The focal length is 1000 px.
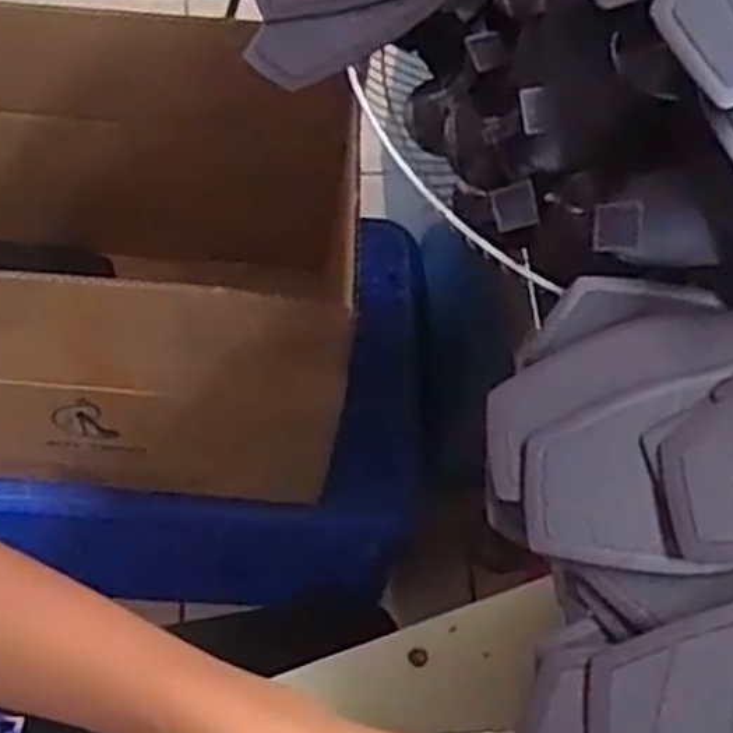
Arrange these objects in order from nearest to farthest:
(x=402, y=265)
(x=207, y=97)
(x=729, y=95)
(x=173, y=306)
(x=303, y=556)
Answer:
1. (x=729, y=95)
2. (x=173, y=306)
3. (x=207, y=97)
4. (x=303, y=556)
5. (x=402, y=265)

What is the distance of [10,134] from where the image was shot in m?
0.985

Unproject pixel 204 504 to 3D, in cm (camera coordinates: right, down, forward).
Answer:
(-17.1, 14.6, 103.6)

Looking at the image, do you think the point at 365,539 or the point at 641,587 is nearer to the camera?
the point at 641,587

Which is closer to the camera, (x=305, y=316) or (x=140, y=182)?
(x=305, y=316)

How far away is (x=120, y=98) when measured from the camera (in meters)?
0.945

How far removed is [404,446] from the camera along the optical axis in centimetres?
111.1

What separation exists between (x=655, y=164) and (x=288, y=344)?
1.171 ft

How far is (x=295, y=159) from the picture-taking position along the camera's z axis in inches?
40.35

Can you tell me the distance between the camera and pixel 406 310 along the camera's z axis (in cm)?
118.2

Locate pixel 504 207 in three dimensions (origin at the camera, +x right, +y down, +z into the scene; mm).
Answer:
(64, -75, 482)

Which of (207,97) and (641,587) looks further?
(207,97)

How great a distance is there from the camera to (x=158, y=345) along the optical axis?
2.520 feet

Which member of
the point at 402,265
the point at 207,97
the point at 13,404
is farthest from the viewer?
the point at 402,265

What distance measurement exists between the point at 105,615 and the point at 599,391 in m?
0.238

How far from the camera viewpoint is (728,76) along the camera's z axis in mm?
406

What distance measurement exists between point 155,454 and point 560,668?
1.927 ft

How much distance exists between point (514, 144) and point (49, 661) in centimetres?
31.8

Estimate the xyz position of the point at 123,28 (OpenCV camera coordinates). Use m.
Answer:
(-0.208, -0.288, 0.850)

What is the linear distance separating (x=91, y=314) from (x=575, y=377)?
1.348ft

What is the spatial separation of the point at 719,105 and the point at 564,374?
0.127 metres

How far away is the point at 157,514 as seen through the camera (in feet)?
3.375

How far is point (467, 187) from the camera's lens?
1.737ft
